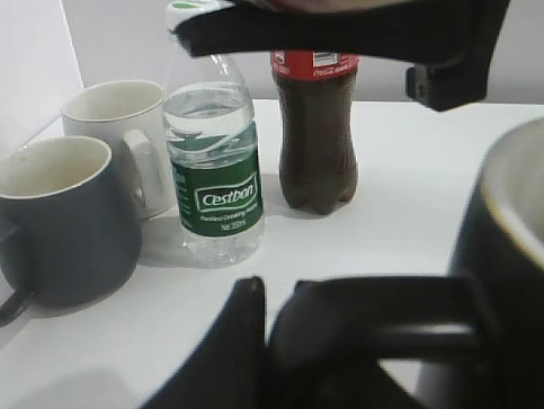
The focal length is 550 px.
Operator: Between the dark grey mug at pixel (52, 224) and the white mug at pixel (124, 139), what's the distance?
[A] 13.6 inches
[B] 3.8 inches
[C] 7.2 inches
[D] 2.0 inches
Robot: B
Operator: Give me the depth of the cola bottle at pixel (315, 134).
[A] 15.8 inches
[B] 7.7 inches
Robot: A
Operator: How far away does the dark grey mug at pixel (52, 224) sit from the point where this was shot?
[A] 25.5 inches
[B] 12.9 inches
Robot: B
